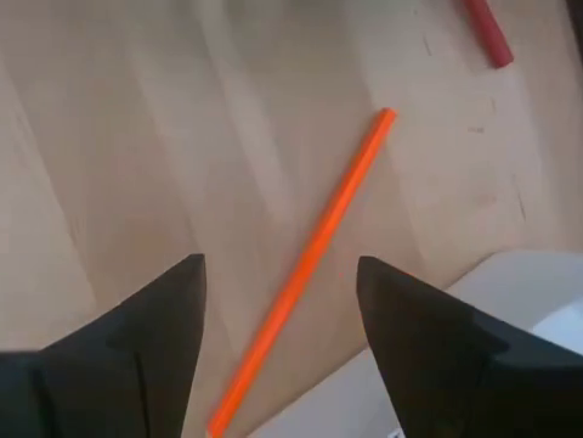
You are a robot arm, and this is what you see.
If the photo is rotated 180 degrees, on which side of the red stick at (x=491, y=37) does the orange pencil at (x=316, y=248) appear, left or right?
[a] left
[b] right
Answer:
b
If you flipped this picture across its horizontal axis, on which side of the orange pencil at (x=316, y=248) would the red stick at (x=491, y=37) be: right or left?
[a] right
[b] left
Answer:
a
